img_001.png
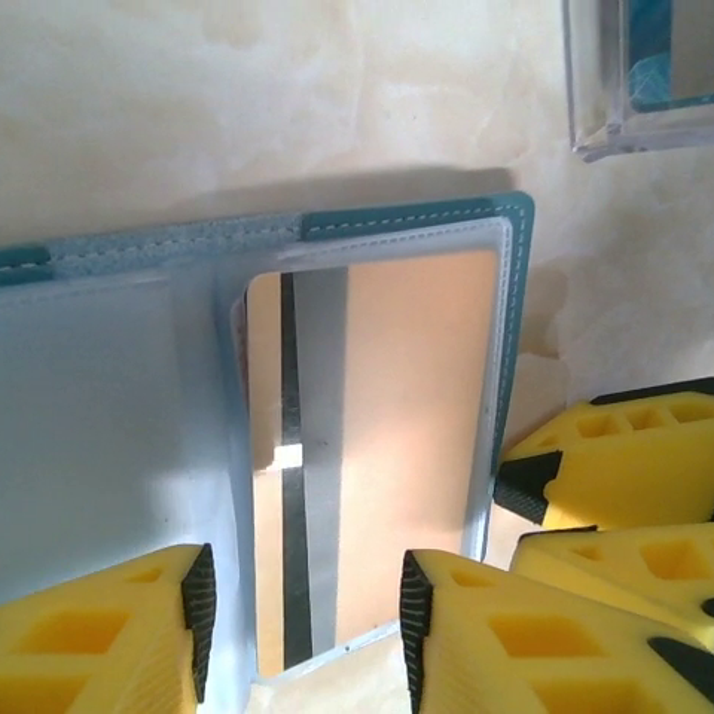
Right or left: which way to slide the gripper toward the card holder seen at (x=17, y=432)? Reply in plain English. Relative to the gripper, the card holder seen at (x=17, y=432) is on the left.
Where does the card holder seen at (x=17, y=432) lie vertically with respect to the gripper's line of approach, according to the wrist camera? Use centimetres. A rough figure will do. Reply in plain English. The vertical component of the card holder seen at (x=17, y=432)'s offset from the gripper axis, in the wrist image, is 2 cm up.
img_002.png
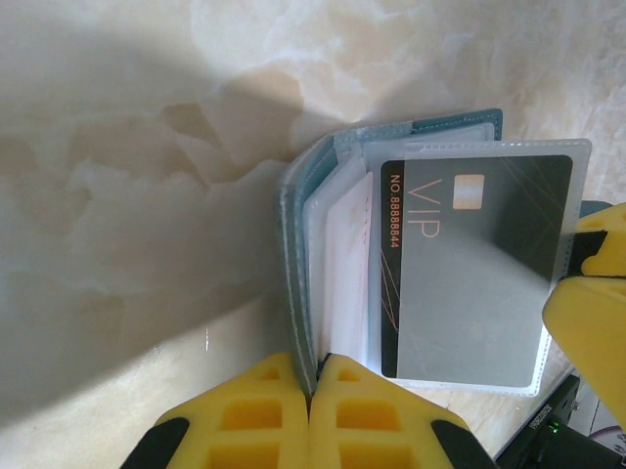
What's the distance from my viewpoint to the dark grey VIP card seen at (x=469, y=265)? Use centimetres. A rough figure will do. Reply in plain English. The z-distance from the camera to the dark grey VIP card seen at (x=469, y=265) is 13 cm.
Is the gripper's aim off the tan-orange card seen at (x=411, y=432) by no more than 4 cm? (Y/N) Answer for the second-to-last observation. Y
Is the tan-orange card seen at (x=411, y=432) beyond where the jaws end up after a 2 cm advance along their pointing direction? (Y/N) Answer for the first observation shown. Y
